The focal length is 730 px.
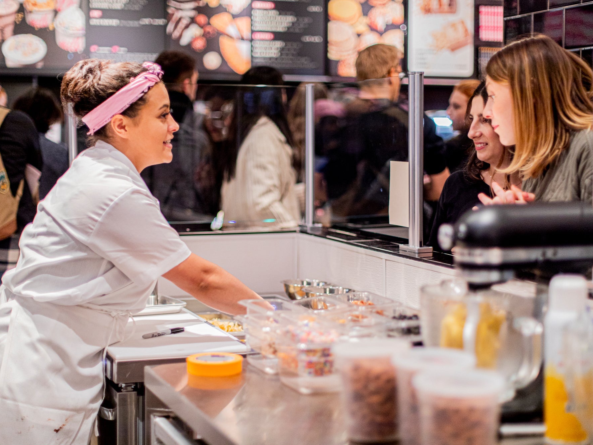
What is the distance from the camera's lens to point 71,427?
1997mm

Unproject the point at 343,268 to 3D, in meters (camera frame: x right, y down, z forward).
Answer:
(0.17, 0.17, 2.68)

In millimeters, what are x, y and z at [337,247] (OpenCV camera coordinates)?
(155, 95, 2731)

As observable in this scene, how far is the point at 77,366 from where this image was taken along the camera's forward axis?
2016 millimetres

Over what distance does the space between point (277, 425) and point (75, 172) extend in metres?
1.14

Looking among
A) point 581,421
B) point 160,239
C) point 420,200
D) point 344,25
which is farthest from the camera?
point 344,25

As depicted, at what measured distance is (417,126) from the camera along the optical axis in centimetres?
225

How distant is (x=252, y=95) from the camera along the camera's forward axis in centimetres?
323

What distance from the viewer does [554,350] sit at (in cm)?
106

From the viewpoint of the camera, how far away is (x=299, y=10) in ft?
15.6

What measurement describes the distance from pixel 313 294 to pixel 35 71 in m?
2.74

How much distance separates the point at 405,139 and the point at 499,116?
2.18 ft

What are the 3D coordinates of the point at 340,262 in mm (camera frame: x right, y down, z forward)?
(163, 150, 2706)

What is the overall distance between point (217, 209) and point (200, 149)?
28cm

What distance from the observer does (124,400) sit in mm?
2020

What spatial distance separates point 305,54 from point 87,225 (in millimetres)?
3113

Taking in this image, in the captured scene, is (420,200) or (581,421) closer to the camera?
(581,421)

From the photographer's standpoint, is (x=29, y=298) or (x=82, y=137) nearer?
(x=29, y=298)

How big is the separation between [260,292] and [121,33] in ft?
7.12

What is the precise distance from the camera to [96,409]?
206 centimetres

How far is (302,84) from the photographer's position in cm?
309

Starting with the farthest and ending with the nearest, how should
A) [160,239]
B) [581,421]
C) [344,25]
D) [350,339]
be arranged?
[344,25], [160,239], [350,339], [581,421]

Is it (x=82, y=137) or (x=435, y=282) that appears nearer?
(x=435, y=282)
